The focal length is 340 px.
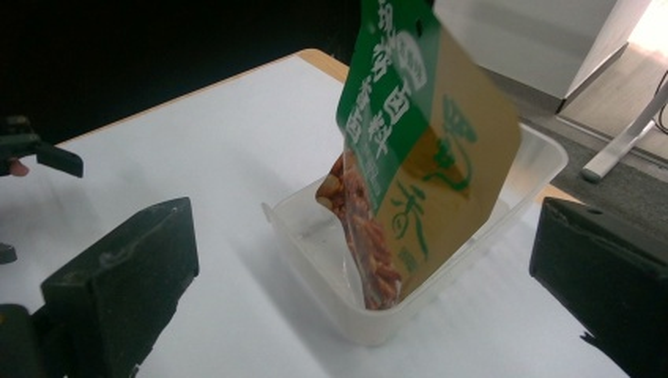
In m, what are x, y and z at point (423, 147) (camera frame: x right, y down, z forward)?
(0.046, -0.021, 0.174)

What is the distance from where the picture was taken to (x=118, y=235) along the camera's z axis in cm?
6.7

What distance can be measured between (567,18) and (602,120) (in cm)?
49.8

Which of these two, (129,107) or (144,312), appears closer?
(144,312)

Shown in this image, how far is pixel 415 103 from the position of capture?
7.03 inches

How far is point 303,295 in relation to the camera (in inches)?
11.94

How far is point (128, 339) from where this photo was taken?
6.1cm

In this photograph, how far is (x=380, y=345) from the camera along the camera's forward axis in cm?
27.3

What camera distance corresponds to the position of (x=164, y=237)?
0.238 ft

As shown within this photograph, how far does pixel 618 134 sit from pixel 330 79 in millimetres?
1550

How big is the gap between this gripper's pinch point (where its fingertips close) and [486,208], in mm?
58

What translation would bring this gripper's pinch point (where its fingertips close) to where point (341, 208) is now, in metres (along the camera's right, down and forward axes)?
(-0.001, 0.013, 0.226)

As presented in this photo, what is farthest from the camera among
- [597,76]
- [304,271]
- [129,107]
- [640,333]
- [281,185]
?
[597,76]

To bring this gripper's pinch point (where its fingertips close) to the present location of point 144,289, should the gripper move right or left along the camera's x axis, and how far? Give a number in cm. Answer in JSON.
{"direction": "left", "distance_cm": 4.5}

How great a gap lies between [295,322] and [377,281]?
88 millimetres

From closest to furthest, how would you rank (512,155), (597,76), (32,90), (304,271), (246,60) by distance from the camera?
(512,155) < (304,271) < (32,90) < (246,60) < (597,76)

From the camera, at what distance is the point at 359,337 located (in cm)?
25.1

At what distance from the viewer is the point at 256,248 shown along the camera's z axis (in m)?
0.34

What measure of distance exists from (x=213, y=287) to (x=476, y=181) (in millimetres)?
254

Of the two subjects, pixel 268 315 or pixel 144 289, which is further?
pixel 268 315

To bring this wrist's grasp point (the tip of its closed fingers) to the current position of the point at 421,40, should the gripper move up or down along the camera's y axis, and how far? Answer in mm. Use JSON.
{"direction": "up", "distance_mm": 73}

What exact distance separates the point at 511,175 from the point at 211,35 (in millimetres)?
1239

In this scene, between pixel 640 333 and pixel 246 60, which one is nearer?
pixel 640 333

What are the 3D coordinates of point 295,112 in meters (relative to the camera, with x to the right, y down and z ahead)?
(-0.053, -0.107, 0.483)

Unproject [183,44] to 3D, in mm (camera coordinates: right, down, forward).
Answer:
(-531, -510, 1207)

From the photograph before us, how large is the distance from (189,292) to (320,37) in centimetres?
153.4

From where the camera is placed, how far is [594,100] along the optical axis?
1643 millimetres
